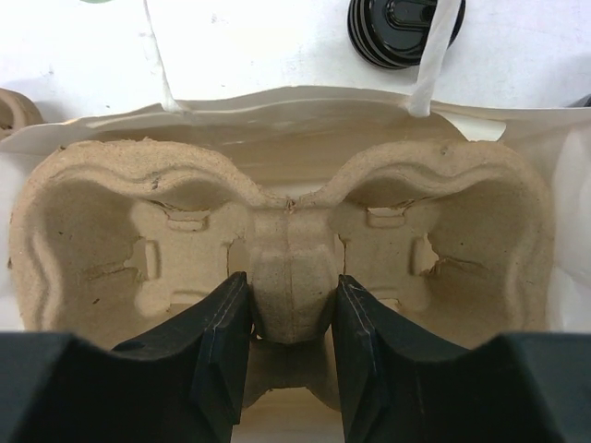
### If I'm looking through this camera, how far away is the spot at [348, 286]? Reply in plain English.
The z-distance from the camera to the spot at [348, 286] is 12cm.

### Compute the norm of the vector from the spot at [348, 286] to the spot at [293, 384]. Reply in plain English.
Between the spot at [348, 286] and the spot at [293, 384], the distance is 4cm.

### Please report the distance between the lens and the spot at [80, 313]. Reply in plain English.
From the viewpoint of this photo, the spot at [80, 313] is 15cm away.

### I want to know how far the spot at [293, 384] is from the camera. Reply in plain English.
From the lens, the spot at [293, 384] is about 13cm away.

### From the camera, how far is the spot at [217, 39]? Reply in plain English.
The camera sees the spot at [217, 39] at a depth of 37cm.

